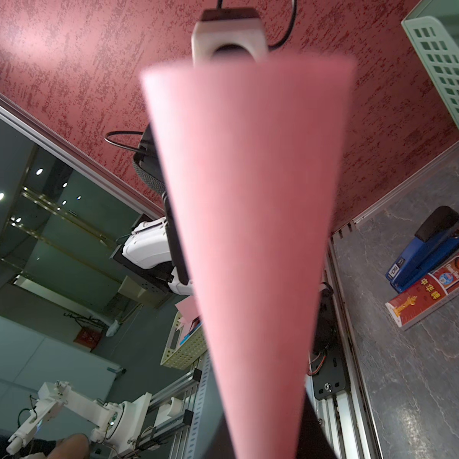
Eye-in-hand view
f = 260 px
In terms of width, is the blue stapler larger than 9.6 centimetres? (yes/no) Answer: no
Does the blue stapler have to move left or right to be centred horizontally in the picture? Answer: left
